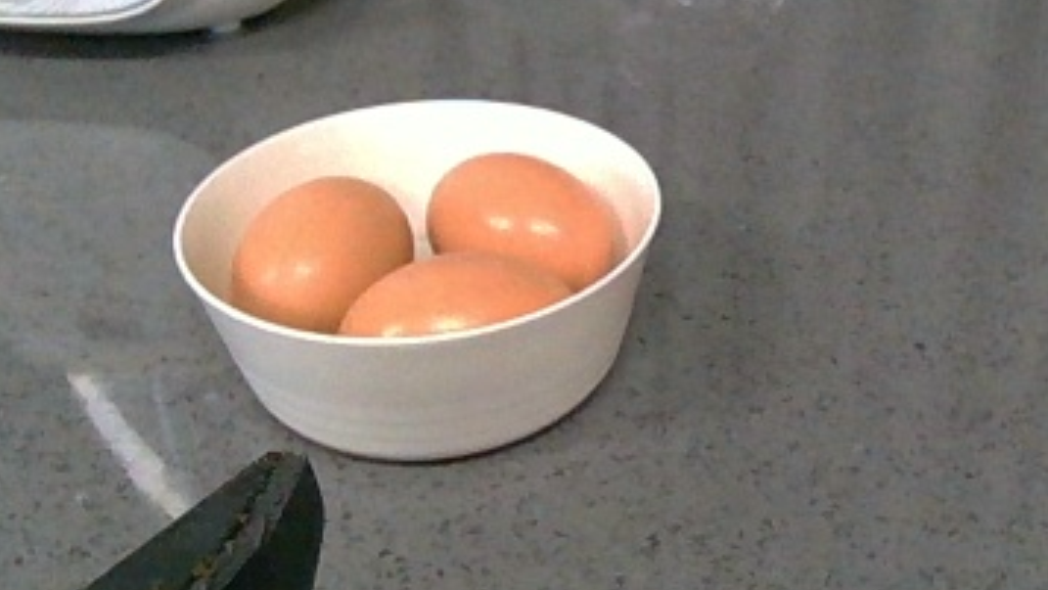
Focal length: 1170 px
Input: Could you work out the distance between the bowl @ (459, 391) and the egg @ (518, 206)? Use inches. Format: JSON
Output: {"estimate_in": 2.5}
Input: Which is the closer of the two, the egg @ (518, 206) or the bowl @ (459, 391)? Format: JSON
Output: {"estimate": "bowl"}
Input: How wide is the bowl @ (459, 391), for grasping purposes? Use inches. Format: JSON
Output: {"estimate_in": 4.1}
